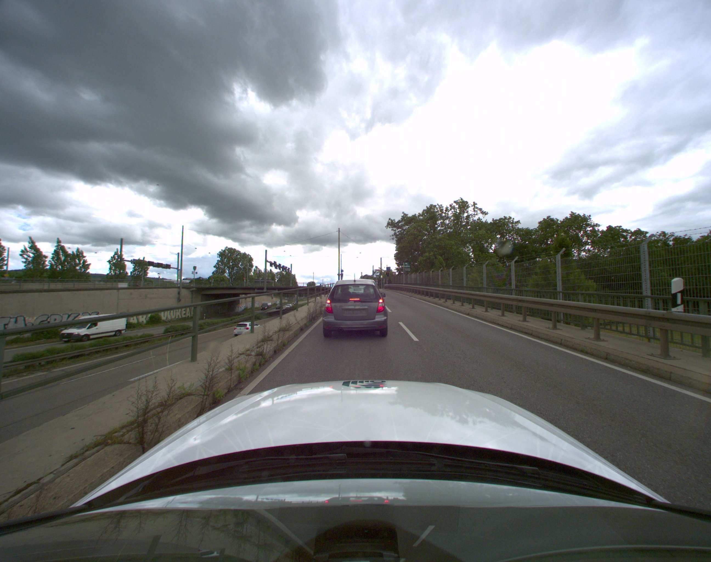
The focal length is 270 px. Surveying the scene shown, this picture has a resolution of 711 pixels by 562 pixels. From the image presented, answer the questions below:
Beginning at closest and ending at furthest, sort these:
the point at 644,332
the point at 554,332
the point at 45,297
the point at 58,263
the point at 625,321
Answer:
the point at 625,321, the point at 644,332, the point at 554,332, the point at 45,297, the point at 58,263

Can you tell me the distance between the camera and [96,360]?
1850cm

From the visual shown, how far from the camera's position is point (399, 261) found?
42136 millimetres

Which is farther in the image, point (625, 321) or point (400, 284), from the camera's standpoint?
point (400, 284)

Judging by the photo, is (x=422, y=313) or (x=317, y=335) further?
(x=422, y=313)

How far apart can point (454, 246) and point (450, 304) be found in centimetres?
2436

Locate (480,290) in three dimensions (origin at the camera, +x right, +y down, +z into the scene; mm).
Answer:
(6025, 545, 13341)

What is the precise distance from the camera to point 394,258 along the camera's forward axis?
4524cm

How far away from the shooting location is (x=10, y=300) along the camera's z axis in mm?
26040

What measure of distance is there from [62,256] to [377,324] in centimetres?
6583

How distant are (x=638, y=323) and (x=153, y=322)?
55446mm

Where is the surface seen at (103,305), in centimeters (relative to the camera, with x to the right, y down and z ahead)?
(-3448, 337, 3566)

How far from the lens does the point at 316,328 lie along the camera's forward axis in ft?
27.5

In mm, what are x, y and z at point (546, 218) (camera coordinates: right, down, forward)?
(43667, -14106, 62647)

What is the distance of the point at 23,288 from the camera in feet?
106

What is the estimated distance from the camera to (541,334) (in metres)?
6.92

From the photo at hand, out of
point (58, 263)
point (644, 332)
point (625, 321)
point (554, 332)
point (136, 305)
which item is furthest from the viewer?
point (58, 263)

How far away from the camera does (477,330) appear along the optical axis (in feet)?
26.0

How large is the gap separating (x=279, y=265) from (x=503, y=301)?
201 feet

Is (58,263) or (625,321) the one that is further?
(58,263)

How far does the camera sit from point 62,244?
47.2m

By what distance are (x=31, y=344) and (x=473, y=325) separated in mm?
39815

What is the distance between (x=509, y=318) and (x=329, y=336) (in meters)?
6.43
